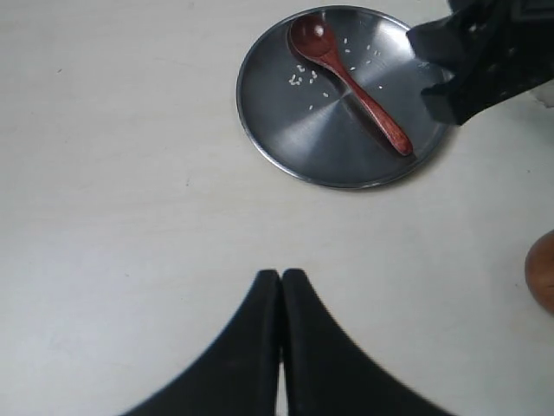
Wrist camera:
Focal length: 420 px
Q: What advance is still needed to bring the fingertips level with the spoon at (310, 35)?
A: 14.2 inches
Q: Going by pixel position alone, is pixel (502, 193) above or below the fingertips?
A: above
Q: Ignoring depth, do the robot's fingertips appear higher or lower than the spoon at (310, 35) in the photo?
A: lower
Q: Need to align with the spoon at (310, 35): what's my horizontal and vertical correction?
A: right: 1.3 inches; up: 2.6 inches
